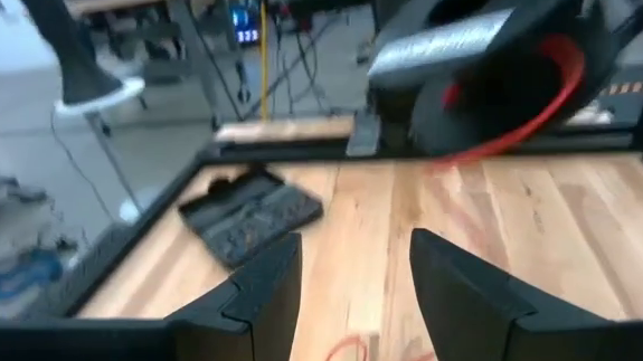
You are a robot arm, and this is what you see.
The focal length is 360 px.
(1) How far is the spot at pixel (119,15) to the spot at pixel (374,245)? Use inches. Just the number.
Solution: 140.1
(2) Give the depth of the spot at pixel (198,265) relative to the camera. Use inches. Just the number.
Solution: 18.7
(3) Which is nearest the camera out of the spot at pixel (119,15) and the spot at pixel (283,218)?
Solution: spot at pixel (283,218)
(4) What is the depth value of the spot at pixel (43,76)? Use inches. Just the number.
Solution: 181.1
(5) Is the spot at pixel (537,53) at a shallower depth than the spot at pixel (139,55)? Reply YES or NO.
Solution: YES
(6) Estimate the distance that separates the spot at pixel (537,53) and the spot at pixel (283,218). Use inches. Just the number.
Solution: 16.2
(7) i need the depth for the spot at pixel (374,245)
Use inches. Just the number.
Solution: 17.8
(8) Estimate the true distance between the spot at pixel (139,55) and the spot at pixel (43,76). Use inches. Just the number.
Solution: 87.4
